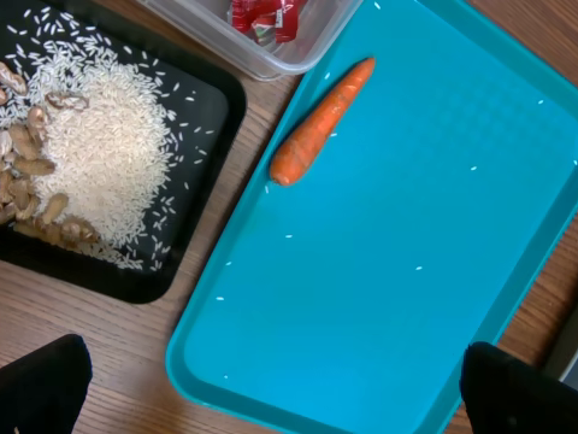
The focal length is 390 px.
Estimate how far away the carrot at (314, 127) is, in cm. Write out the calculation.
True span ≈ 11.3 cm
Edges: (278, 182), (355, 66)
Span in the image = √((355 - 278)² + (182 - 66)²) = 139 px
Distance from the camera = focal length · true span / span in the image = 390 · 11.3 / 139 = 31.7 cm
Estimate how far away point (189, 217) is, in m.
0.324
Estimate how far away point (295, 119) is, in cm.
32.0
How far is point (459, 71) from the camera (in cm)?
34.3
